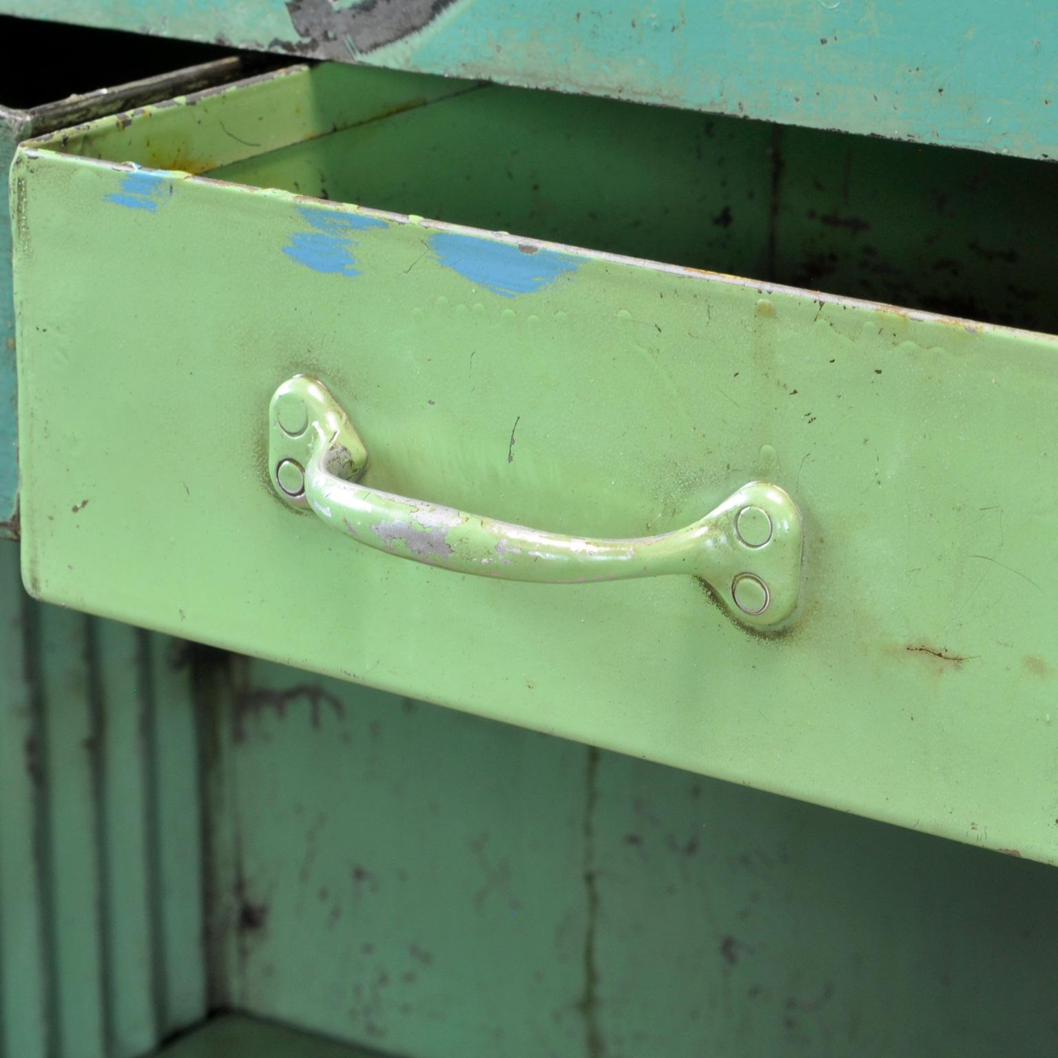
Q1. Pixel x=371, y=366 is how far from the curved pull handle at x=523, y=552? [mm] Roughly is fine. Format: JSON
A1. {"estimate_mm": 74}

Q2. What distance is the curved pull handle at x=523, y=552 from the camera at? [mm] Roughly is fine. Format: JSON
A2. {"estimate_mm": 560}

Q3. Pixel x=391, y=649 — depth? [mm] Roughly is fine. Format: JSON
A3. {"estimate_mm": 613}

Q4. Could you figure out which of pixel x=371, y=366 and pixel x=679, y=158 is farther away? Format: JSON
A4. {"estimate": "pixel x=679, y=158"}

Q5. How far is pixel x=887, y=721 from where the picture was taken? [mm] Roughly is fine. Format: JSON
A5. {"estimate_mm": 564}

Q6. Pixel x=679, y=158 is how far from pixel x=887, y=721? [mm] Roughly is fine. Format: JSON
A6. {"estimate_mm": 334}

